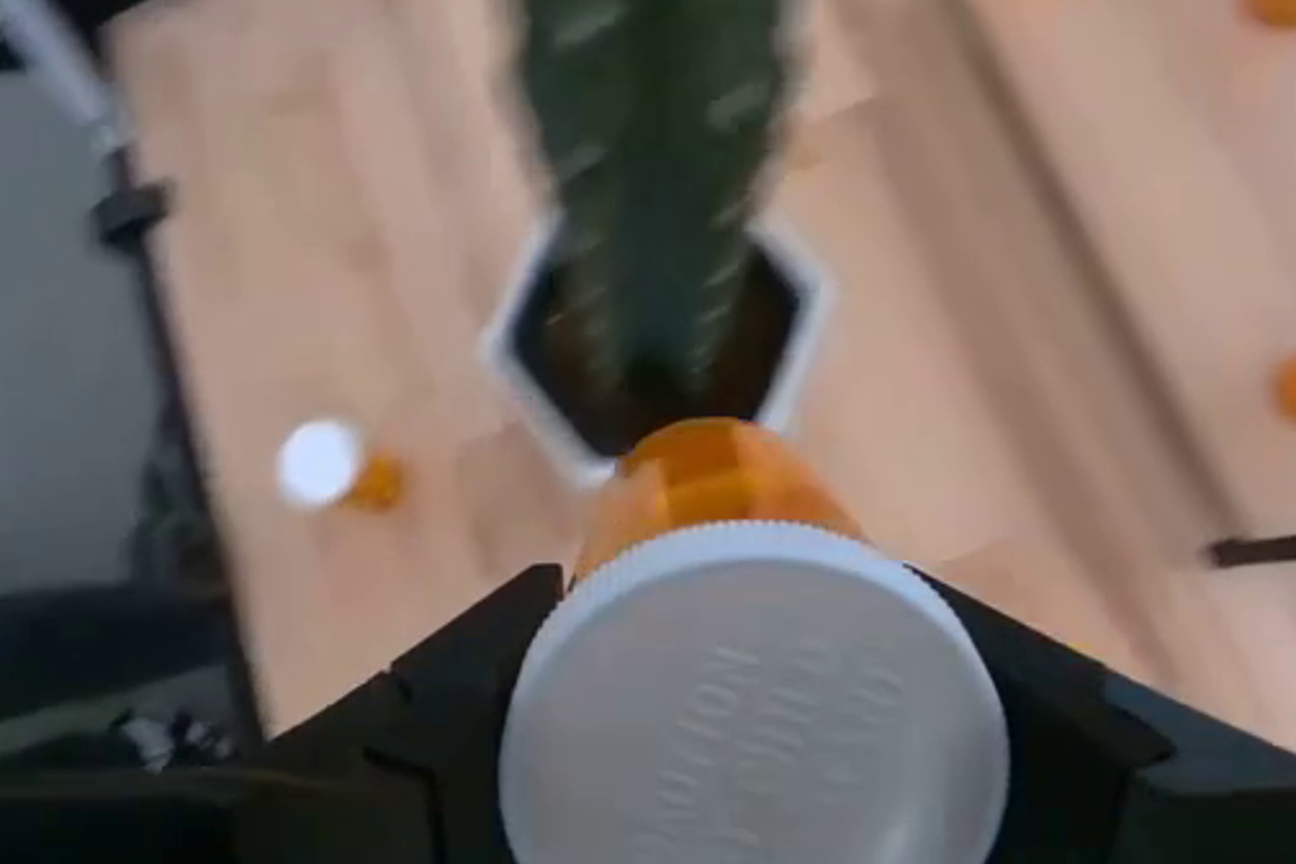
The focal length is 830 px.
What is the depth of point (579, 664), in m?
0.069
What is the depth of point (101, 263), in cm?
56.5
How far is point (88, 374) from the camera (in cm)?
54.9
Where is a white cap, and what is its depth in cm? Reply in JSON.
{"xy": [754, 747], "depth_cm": 6.9}
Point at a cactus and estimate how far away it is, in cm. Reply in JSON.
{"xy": [651, 65], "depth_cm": 15.0}
